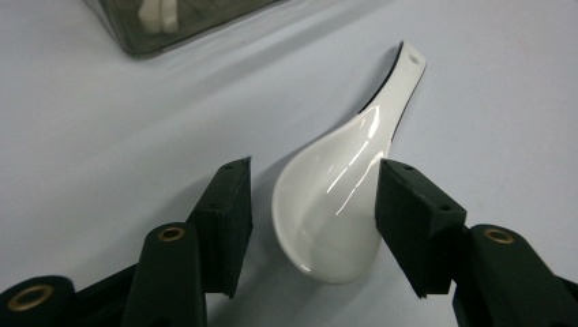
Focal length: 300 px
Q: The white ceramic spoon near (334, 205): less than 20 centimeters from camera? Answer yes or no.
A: yes
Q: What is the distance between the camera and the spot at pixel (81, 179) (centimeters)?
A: 10.9 centimeters
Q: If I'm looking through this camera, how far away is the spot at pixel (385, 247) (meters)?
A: 0.100 meters
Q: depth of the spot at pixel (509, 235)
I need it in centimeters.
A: 6.5 centimeters
